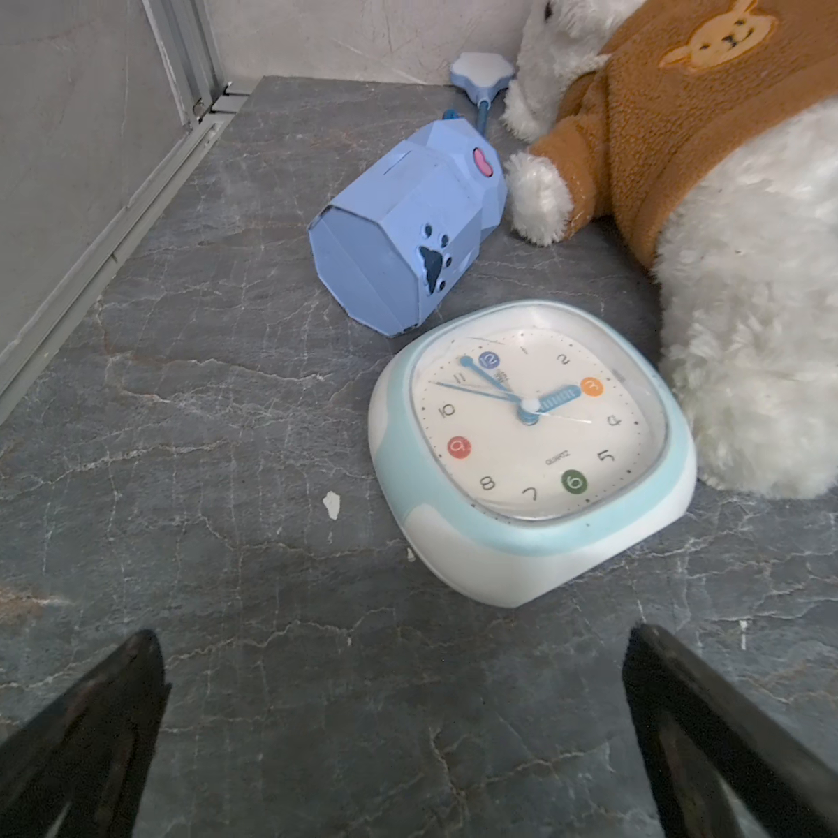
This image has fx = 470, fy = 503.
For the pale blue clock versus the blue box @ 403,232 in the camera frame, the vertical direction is down.
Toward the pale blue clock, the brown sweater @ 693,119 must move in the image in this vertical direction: down.
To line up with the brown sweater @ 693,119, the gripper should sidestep right.
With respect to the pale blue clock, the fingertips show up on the left side of the frame.
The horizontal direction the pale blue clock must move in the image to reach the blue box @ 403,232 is left.
